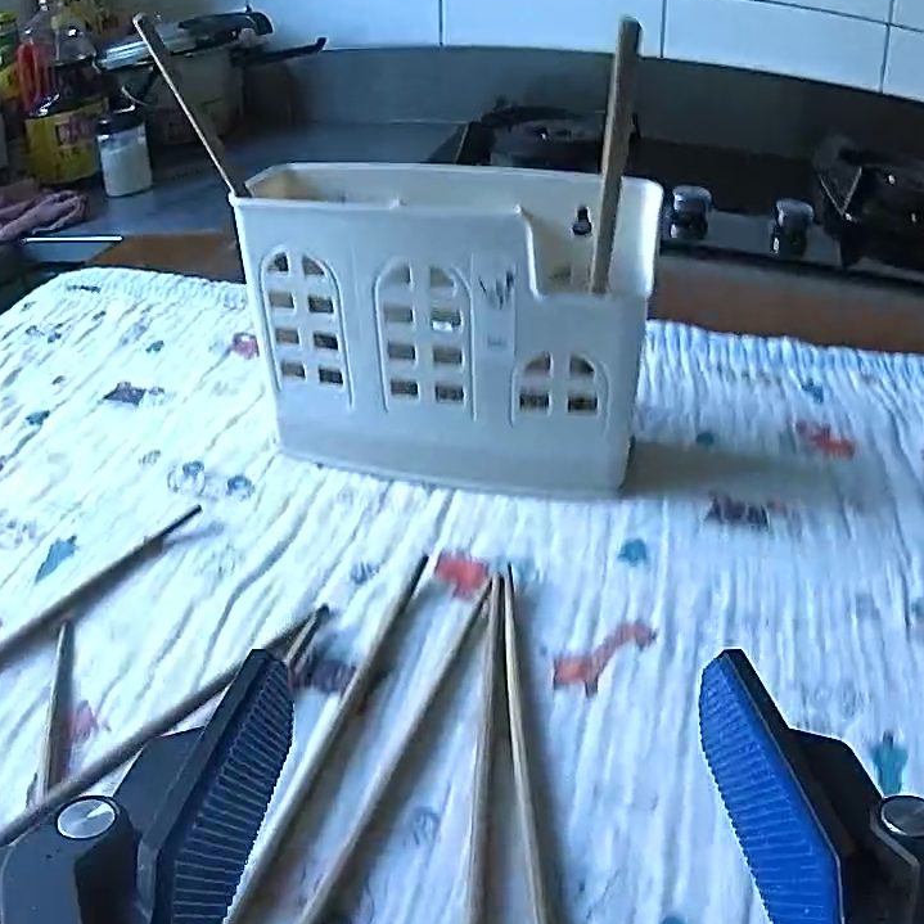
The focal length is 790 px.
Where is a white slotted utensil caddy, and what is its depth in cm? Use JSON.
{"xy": [431, 329], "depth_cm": 34.8}
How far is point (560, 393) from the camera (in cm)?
35.6
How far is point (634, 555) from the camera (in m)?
0.354
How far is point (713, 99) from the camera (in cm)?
100.8
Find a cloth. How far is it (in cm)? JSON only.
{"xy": [25, 207], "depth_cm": 80.1}
